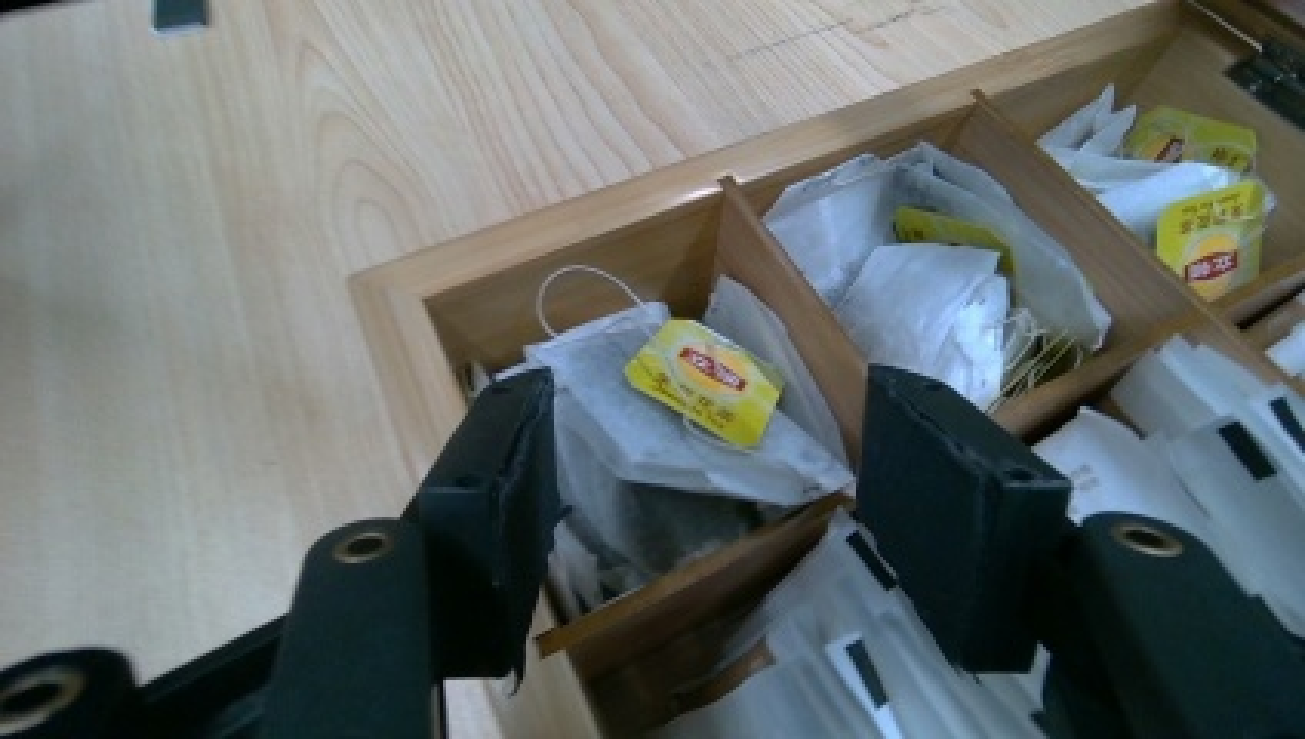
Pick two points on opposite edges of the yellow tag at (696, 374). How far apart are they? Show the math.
Actual size: about 2.9 cm
Edges: (643, 342), (770, 418)
Size in pixels = sqrt((770 - 643)^2 + (418 - 342)^2) = 148 px
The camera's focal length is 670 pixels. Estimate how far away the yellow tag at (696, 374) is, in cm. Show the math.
Depth = focal length * actual size / size in pixels = 670 * 2.9 / 148 = 13.1 cm
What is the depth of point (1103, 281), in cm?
14.1
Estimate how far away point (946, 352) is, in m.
0.131
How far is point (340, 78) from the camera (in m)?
0.270
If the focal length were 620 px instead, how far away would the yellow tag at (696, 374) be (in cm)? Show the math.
Depth = focal length * actual size / size in pixels = 620 * 2.9 / 148 = 12.1 cm
